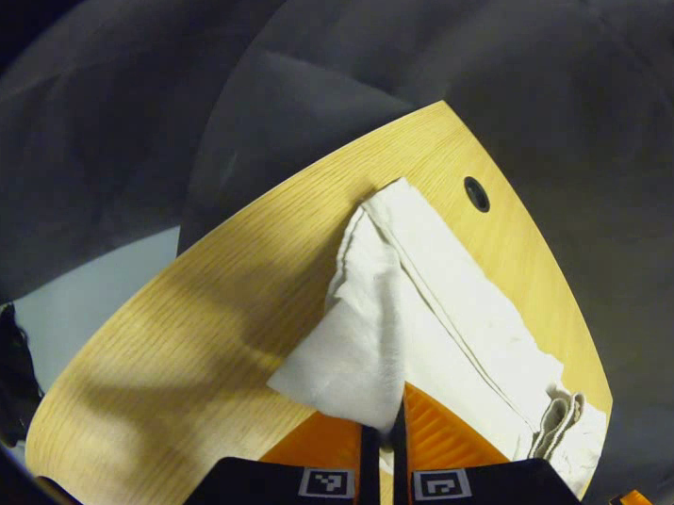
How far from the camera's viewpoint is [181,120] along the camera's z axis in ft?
1.067

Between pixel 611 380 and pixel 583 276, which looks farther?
pixel 611 380

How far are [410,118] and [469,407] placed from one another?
36.1 cm

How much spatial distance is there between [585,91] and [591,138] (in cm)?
7.7

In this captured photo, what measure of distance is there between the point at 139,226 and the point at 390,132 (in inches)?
21.25

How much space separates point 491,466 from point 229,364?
0.128 metres

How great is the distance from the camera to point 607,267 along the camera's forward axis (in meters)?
0.375

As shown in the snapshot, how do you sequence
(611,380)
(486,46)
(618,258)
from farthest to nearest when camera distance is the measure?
(611,380) → (618,258) → (486,46)

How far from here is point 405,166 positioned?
280 mm

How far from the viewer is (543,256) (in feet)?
1.354

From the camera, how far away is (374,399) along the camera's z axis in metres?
0.113

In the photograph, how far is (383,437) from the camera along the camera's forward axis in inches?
3.61

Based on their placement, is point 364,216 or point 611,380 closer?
point 364,216

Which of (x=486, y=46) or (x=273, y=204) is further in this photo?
(x=486, y=46)

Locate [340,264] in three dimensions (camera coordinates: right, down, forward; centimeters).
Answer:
(0.2, 0.8, 19.0)

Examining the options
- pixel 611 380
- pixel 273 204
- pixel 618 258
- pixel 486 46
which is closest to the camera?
pixel 273 204

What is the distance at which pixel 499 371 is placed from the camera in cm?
24.2

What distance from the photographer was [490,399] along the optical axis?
22.5 cm

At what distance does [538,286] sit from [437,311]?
0.868 ft

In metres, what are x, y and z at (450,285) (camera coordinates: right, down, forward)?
(0.095, 0.031, 0.239)

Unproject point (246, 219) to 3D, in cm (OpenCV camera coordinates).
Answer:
(-5.4, -2.2, 17.4)

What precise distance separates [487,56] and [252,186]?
433 millimetres

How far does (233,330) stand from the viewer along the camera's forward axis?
14.7cm
